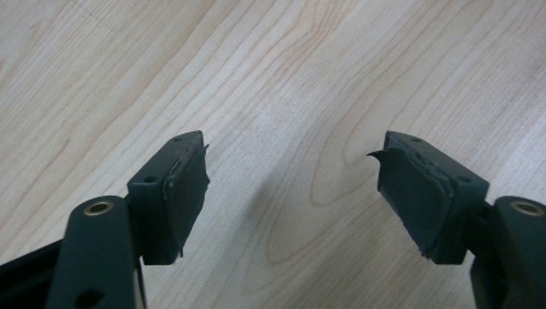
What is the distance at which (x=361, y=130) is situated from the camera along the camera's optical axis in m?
0.122

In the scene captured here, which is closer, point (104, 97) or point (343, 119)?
point (343, 119)

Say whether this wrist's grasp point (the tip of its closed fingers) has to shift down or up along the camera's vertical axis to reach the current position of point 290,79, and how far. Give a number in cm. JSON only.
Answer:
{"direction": "up", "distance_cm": 3.9}

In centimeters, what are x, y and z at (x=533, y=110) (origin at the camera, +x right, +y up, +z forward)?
(10.2, 1.8, 10.9)

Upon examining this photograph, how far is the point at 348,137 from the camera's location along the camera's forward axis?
0.122 meters

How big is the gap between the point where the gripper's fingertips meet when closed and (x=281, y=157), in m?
0.016

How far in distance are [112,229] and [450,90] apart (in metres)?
0.132

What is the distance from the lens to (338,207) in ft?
0.377

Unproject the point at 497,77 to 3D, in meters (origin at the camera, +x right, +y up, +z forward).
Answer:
(0.093, 0.032, 0.115)

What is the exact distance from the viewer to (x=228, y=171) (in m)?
0.130

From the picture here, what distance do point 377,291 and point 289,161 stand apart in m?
0.062

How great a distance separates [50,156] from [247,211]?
0.122 metres

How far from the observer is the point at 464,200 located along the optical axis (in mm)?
67

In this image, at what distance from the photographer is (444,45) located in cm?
12.4

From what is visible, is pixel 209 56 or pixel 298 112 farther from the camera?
pixel 209 56

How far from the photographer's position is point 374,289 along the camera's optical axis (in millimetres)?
105

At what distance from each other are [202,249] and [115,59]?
12.4 centimetres

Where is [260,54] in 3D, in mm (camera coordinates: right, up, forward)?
(-6, 51, 144)

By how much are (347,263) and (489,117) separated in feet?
0.269

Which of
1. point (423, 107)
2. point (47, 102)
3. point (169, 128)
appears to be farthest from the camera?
point (47, 102)

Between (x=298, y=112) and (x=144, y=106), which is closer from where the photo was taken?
(x=298, y=112)

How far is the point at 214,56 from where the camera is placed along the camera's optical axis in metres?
0.150

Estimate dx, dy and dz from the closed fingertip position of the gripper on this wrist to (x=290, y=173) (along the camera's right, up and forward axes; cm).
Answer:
(-0.2, -0.6, 1.2)

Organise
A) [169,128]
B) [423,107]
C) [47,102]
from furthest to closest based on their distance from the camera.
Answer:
[47,102], [169,128], [423,107]

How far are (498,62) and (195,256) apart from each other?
15.4 cm

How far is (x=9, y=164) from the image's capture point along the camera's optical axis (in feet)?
0.531

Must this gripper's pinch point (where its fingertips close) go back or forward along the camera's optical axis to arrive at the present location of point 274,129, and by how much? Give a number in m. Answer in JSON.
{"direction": "forward", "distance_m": 0.019}
